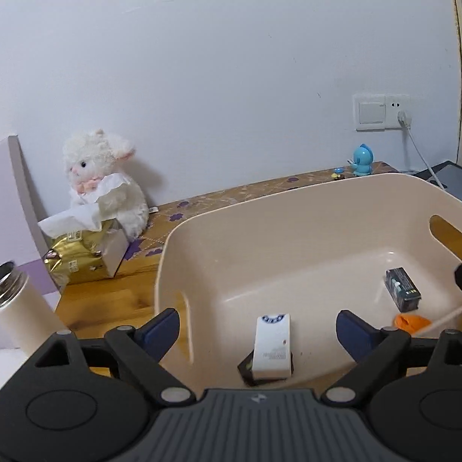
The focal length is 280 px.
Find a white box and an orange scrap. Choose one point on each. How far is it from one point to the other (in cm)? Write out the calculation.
White box: at (272, 347), depth ≈ 22.3 cm
Orange scrap: at (411, 322), depth ≈ 24.2 cm
Difference in the image plane ≈ 14.0 cm
Depth difference = 24.2 - 22.3 = 1.9 cm
Total distance = sqrt(difference in the image plane^2 + depth difference^2) = sqrt(14.0^2 + 1.9^2) = 14.1 cm
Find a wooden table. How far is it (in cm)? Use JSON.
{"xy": [115, 294], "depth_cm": 38.0}
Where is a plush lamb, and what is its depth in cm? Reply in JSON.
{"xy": [104, 180], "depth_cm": 43.8}
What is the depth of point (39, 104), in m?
0.407
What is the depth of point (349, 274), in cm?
34.0
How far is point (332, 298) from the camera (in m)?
0.316
